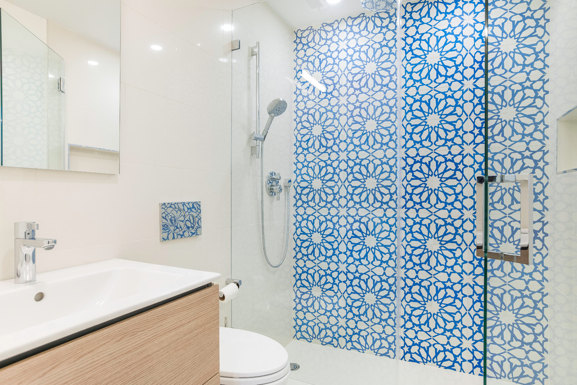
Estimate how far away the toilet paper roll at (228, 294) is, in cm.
139.7
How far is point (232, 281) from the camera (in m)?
1.837
